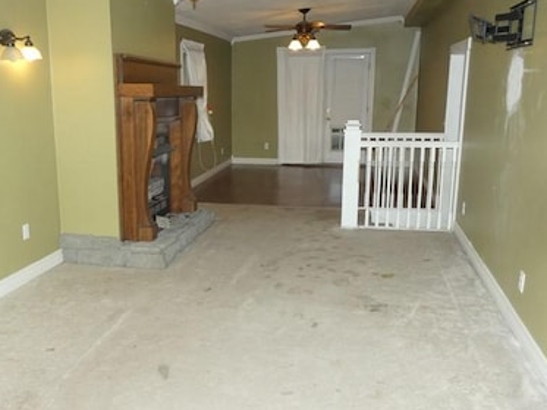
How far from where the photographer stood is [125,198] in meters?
4.17

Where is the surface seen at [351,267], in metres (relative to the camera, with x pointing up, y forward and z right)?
(-0.50, 4.27, 0.62)

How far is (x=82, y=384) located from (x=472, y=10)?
14.7 ft

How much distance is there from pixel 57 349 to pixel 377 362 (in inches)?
68.9

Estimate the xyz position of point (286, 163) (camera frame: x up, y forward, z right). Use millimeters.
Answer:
(776, 9731, 223)

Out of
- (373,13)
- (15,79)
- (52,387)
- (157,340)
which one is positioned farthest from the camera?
(373,13)

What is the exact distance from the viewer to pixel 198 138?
6.69m

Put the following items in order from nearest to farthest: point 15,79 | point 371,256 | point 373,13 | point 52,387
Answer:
point 52,387, point 15,79, point 371,256, point 373,13

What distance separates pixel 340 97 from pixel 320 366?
24.3ft

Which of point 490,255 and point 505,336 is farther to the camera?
point 490,255

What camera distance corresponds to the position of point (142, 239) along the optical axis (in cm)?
426

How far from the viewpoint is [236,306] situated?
3.46 meters

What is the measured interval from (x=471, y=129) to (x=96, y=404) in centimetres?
388

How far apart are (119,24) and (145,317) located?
229cm

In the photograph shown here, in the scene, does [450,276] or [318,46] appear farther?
[318,46]

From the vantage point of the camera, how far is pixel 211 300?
355cm

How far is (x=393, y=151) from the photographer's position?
533 cm

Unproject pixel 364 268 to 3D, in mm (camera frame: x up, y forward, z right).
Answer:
(-511, 4237, 716)

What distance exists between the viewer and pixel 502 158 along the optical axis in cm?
370

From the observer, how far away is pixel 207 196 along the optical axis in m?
6.97

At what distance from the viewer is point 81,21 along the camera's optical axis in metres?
3.89

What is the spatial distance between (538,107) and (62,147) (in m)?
3.38
